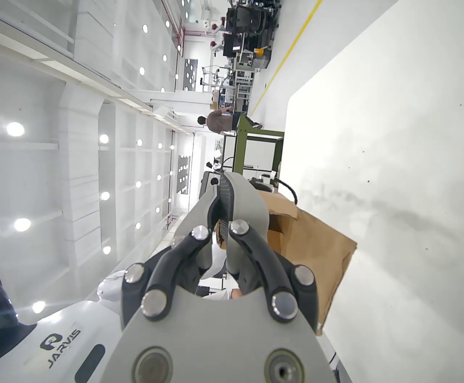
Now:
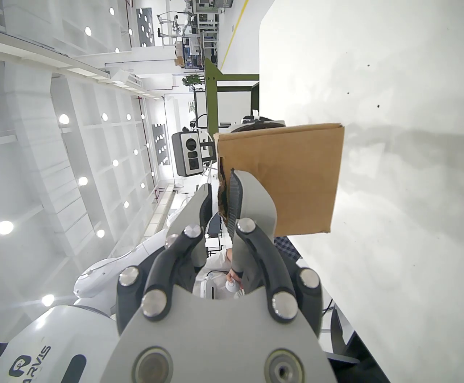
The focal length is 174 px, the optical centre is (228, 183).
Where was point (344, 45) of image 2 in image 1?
[350, 133]
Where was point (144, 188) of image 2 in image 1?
[158, 212]
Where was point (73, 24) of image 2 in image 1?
[131, 63]
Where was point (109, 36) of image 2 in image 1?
[158, 78]
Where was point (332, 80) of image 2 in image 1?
[340, 155]
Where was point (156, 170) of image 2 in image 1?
[174, 197]
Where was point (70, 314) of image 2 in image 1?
[96, 310]
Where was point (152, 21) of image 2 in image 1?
[196, 71]
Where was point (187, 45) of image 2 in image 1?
[223, 93]
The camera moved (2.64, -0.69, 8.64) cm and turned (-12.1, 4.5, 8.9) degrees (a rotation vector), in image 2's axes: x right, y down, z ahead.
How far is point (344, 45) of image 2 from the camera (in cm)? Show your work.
Same point in image 1: (350, 133)
Lens distortion: too large to triangulate
Depth ≈ 21.8 cm
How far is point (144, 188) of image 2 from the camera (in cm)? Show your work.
Same point in image 1: (158, 212)
Lens distortion: small
Corrected for the turn = (158, 212) rotated by (12.1, -4.5, -8.9) degrees = (146, 187)
Parallax in x = 146 − 144 = 2 px, too small to triangulate
Depth ≈ 644.5 cm
